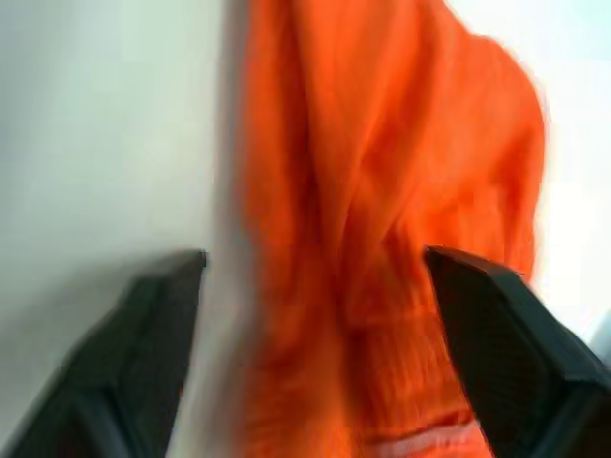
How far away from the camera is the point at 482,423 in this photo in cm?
7.6

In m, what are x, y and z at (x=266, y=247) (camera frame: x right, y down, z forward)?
(-0.008, 0.005, 0.098)

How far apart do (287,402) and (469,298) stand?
54 mm

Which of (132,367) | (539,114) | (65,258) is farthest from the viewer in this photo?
(539,114)

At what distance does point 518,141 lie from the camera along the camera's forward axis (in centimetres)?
13.8

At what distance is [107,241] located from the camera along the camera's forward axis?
90mm

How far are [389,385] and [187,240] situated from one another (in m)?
0.069

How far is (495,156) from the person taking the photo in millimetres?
132

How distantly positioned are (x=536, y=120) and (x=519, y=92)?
13 mm

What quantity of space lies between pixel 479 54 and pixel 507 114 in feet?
0.078

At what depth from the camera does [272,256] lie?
0.098 metres

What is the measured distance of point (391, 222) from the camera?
0.334 ft

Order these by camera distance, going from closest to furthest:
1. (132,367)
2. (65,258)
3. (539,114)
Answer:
(132,367), (65,258), (539,114)

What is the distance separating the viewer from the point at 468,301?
0.081 m

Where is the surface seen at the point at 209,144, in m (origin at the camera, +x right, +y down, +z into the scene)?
(-0.023, -0.022, 0.099)

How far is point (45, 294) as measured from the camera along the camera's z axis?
0.082 metres

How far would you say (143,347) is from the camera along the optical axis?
63 millimetres

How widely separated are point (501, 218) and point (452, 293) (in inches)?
2.55

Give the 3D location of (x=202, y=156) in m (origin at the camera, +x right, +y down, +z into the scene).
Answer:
(-0.025, -0.018, 0.098)

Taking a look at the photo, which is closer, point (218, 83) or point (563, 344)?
point (563, 344)

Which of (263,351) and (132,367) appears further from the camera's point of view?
(263,351)

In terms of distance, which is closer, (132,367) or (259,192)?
(132,367)

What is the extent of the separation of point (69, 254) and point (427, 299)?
0.304 feet
